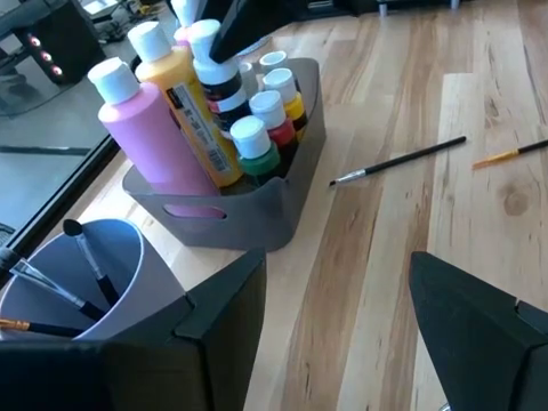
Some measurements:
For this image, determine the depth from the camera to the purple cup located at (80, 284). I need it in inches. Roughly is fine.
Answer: About 9 inches.
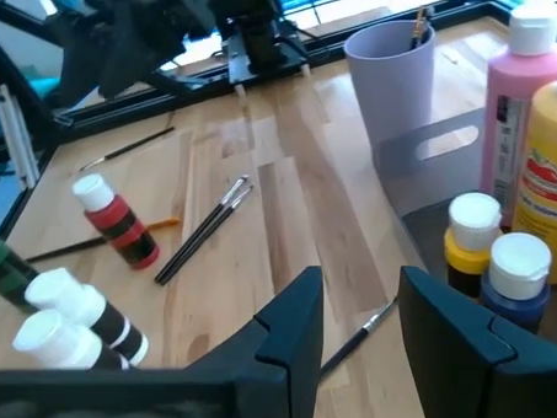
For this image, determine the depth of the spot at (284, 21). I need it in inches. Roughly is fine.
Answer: About 25 inches.
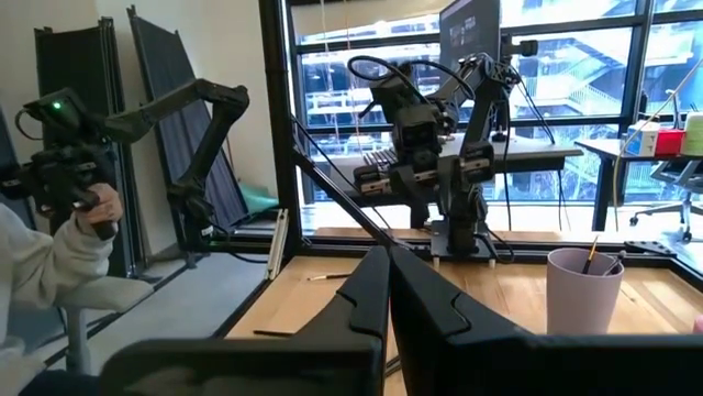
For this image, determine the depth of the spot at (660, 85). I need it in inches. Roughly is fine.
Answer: About 121 inches.
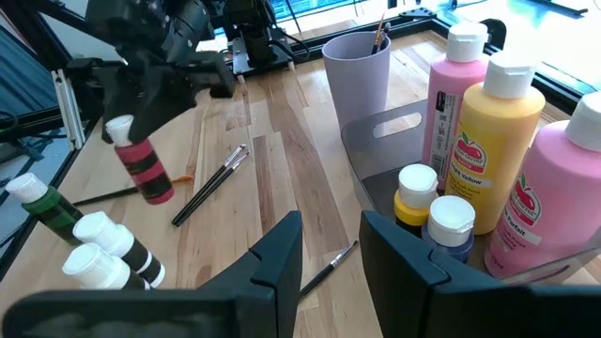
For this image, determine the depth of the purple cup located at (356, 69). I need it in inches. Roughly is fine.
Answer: About 14 inches.
